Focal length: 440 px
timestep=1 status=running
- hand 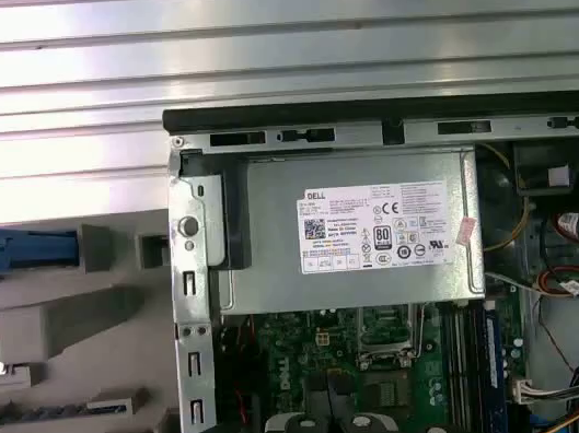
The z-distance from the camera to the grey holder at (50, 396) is 363mm.
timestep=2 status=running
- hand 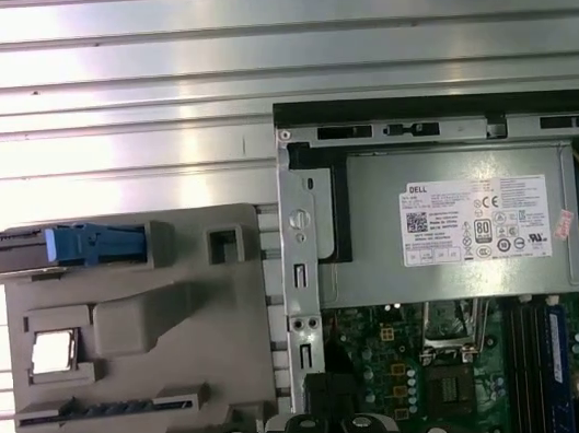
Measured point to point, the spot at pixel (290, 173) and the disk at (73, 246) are 118mm apart.
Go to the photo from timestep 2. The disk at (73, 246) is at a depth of 224mm.
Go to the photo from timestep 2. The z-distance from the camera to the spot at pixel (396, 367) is 348mm.
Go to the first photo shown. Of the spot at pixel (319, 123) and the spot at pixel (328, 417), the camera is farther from the spot at pixel (319, 123).
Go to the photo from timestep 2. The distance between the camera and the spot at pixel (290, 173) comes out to 209mm.
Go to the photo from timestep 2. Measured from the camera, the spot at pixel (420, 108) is 212mm away.
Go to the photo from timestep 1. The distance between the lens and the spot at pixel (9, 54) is 392mm.
